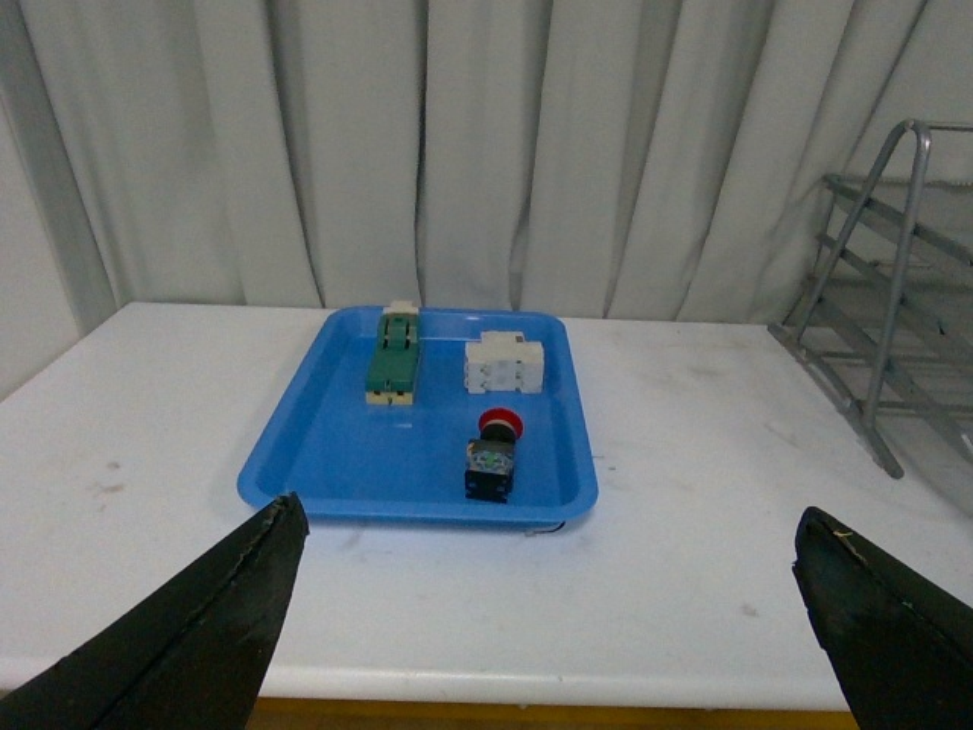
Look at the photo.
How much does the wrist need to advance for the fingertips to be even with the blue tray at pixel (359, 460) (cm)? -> 33.1 cm
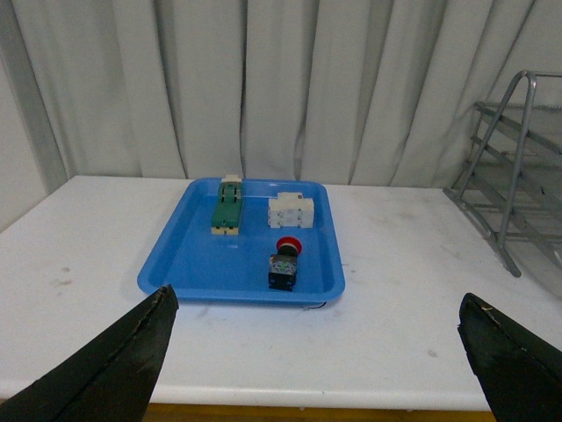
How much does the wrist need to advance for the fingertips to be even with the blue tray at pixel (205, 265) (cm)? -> 33.2 cm
